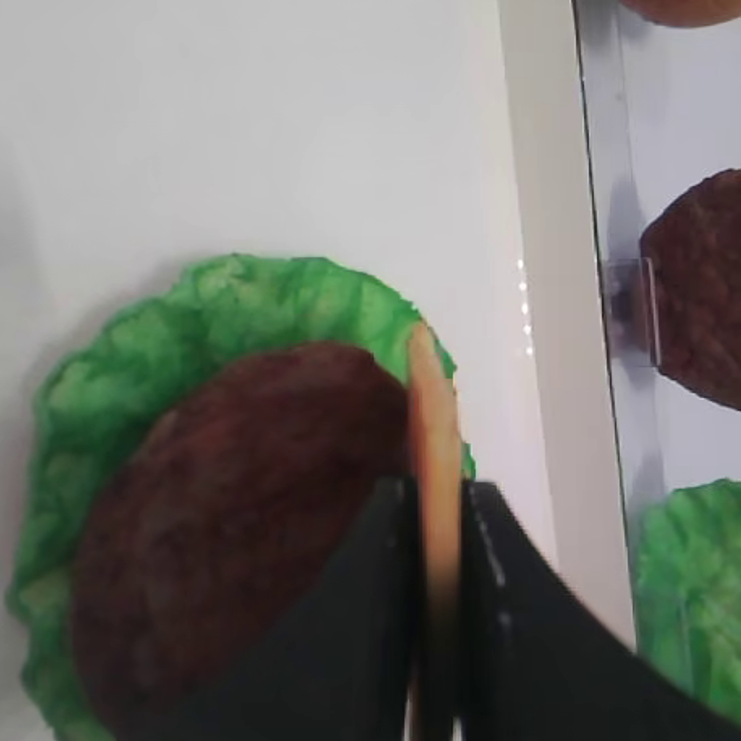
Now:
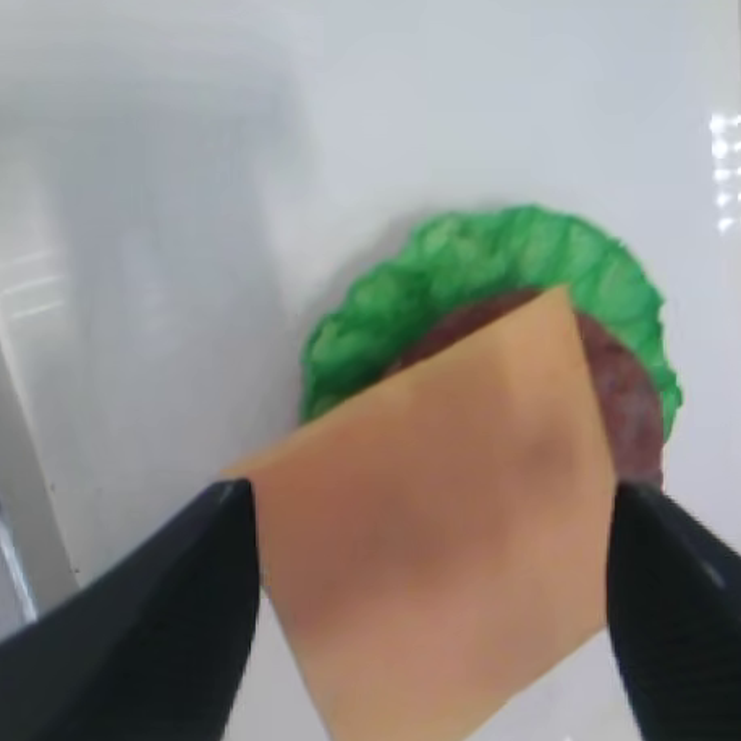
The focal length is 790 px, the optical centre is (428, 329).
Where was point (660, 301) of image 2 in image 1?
[453, 367]
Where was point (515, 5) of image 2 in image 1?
[306, 62]
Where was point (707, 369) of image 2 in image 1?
[493, 449]
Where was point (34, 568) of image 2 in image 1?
out of view
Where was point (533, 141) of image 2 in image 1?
[322, 199]
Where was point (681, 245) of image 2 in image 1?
[467, 321]
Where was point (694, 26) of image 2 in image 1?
[475, 115]
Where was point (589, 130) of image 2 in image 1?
[379, 196]
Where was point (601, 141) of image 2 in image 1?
[390, 209]
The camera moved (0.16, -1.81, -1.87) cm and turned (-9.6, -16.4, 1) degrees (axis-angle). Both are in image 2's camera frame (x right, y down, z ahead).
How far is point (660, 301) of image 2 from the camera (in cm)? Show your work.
Same point in image 1: (453, 367)
Lens distortion: small
Corrected for the turn = (453, 367) rotated by (9.6, 16.4, -1) degrees = (689, 229)
Parallax in y = 229 - 301 = -72 px
Pixels from centre = 229 - 329 = -100 px
Depth = (focal length * move down - pixels from centre * move ahead) / parallax = (790 * (-1.81) - (-100) * (-1.87)) / (-72) = (-1429.9 - 187) / (-72) = -1616.9 / (-72) = 22.5 cm
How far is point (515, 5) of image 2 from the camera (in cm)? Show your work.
Same point in image 1: (306, 62)
Lens distortion: small
Corrected for the turn = (306, 62) rotated by (9.6, 16.4, -1) degrees = (527, -95)
Parallax in y = -95 - 5 = -100 px
Pixels from centre = -95 - 329 = -424 px
Depth = (focal length * move down - pixels from centre * move ahead) / parallax = (790 * (-1.81) - (-424) * (-1.87)) / (-100) = (-1429.9 - 792.88) / (-100) = -2222.78 / (-100) = 22.2 cm
